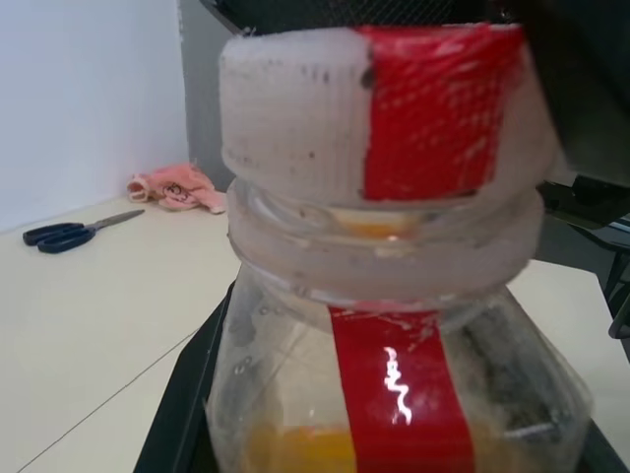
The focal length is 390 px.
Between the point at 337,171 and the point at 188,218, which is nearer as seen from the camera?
the point at 337,171

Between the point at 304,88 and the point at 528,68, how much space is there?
0.04 metres

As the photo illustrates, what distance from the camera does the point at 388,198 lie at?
0.07 meters

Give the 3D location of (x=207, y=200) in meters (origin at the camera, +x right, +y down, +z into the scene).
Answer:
(-0.195, -0.067, 0.686)

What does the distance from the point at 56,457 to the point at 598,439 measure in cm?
31.4

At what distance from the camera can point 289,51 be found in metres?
0.07

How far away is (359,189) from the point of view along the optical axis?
0.07 m

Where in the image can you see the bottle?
(394, 395)

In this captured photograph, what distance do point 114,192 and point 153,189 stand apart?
96mm

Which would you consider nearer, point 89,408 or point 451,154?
point 451,154

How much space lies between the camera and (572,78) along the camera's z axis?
0.05 metres

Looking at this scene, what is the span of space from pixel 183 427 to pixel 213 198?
0.66 m

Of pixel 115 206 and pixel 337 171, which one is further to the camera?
pixel 115 206

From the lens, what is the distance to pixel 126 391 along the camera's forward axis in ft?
1.01

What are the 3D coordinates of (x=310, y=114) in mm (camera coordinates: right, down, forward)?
(-1, -22, 68)

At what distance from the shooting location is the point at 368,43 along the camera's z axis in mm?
61

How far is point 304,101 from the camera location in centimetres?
6.8

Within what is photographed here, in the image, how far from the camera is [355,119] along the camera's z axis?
66 millimetres
